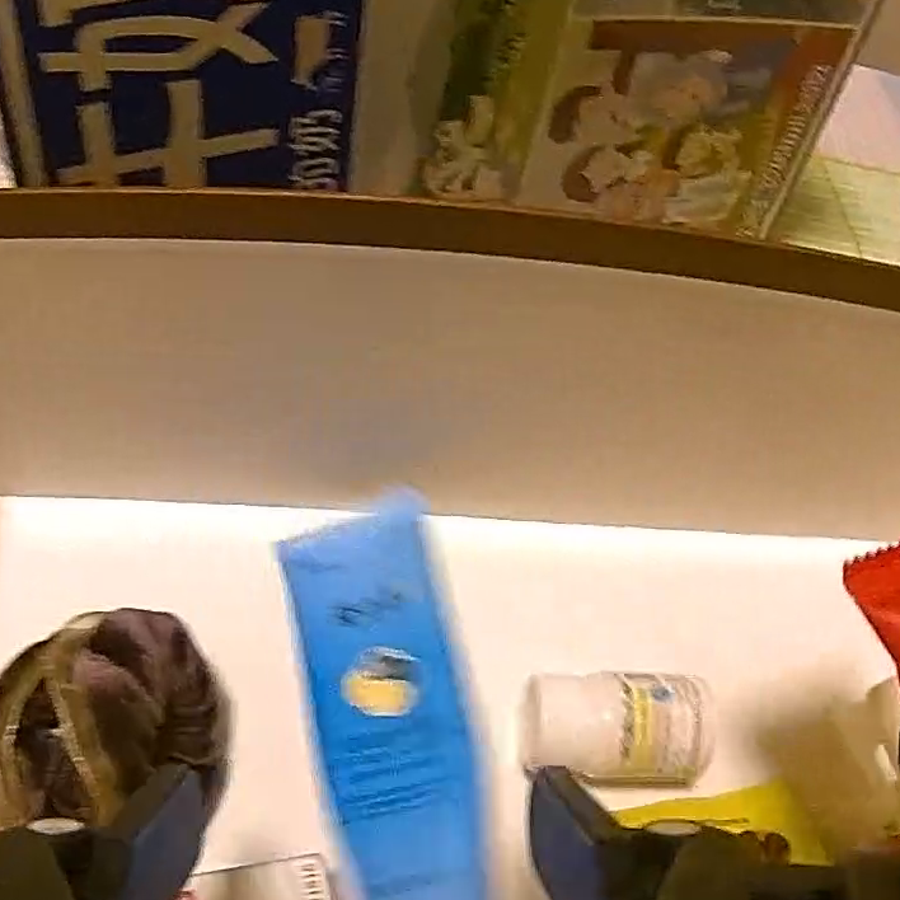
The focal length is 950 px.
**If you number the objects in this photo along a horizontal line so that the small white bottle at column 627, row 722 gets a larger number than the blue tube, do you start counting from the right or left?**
left

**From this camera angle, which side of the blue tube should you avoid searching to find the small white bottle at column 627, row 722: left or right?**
left

